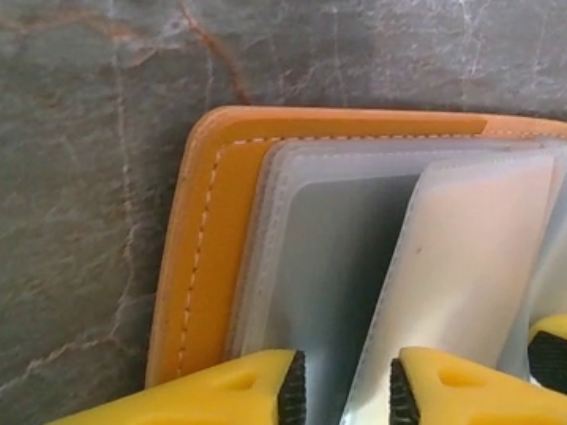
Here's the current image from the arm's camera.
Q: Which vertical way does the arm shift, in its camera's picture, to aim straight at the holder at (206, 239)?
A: up
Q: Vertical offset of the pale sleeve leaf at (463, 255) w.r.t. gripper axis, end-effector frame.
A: up by 0.006 meters
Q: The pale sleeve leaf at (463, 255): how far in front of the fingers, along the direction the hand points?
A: 0.023 meters
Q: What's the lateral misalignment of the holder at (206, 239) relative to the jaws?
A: left by 0.018 meters
